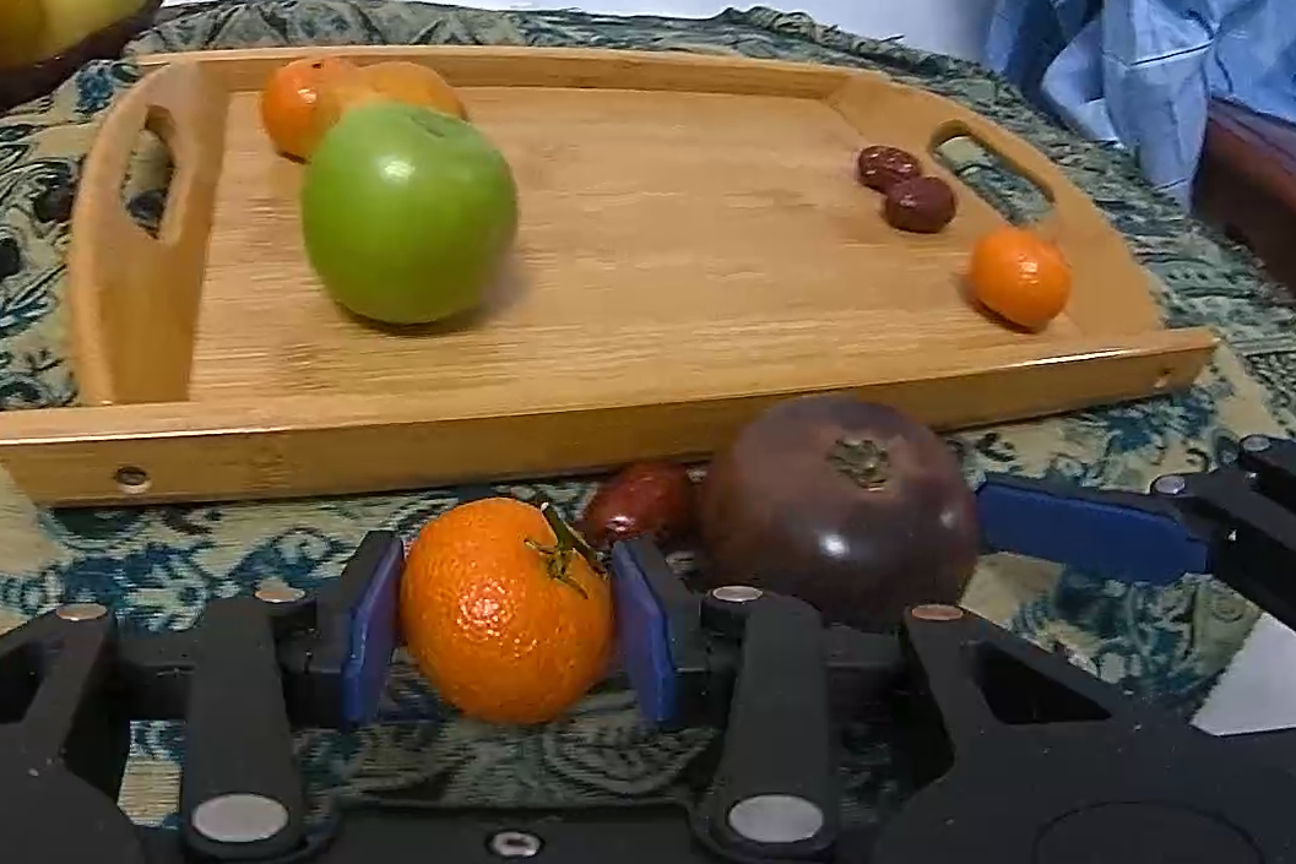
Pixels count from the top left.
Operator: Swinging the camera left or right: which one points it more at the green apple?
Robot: Left.
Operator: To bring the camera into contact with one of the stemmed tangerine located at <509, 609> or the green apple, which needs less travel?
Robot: The stemmed tangerine.
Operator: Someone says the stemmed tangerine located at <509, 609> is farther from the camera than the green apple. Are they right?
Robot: No.
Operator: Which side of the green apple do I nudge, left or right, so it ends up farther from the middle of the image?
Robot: Right.
